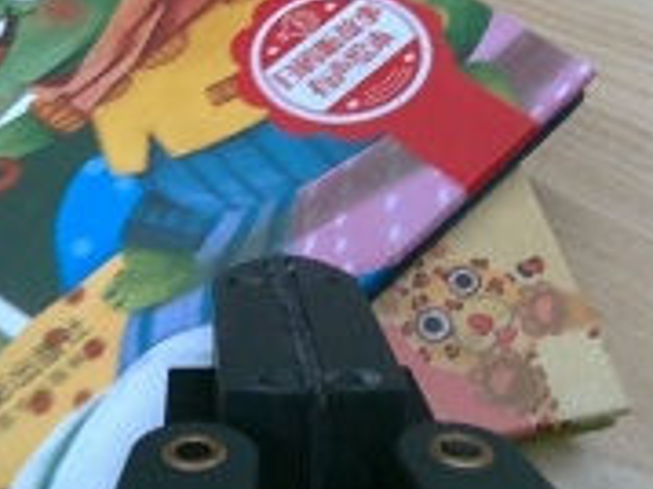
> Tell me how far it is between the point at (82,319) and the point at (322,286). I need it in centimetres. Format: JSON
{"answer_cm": 3.1}
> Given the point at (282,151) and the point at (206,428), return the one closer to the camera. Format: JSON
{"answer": "point at (206,428)"}
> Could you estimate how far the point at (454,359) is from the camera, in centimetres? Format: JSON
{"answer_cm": 11.9}
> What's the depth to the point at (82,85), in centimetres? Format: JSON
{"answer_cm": 13.2}
